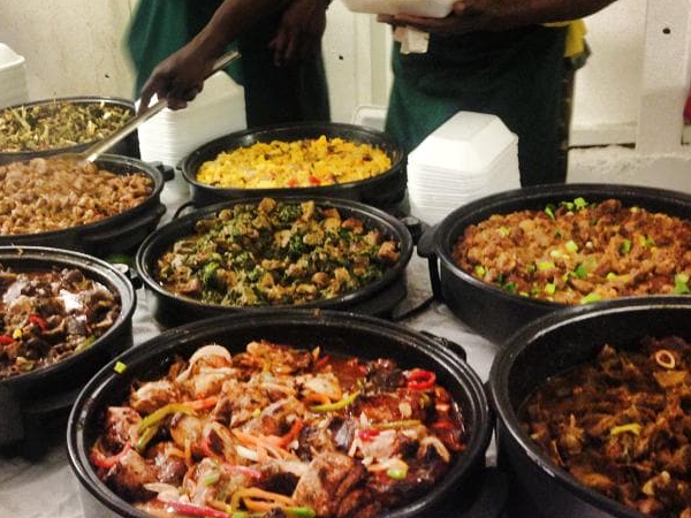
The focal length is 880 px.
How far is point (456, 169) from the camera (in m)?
2.133
